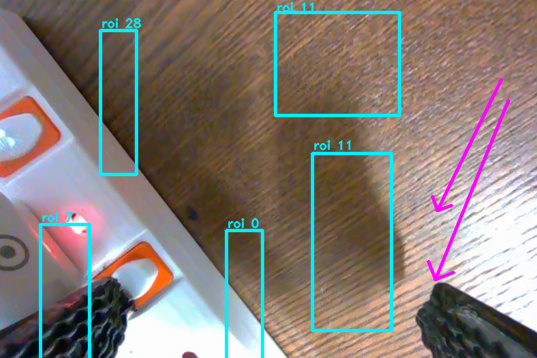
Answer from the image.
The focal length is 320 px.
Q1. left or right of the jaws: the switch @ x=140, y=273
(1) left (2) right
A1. (1) left

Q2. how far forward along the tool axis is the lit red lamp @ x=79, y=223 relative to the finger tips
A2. 0.3 inches

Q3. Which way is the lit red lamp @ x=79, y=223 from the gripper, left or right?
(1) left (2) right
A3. (1) left

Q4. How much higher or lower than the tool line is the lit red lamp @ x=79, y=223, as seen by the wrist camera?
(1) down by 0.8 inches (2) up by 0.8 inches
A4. (2) up by 0.8 inches

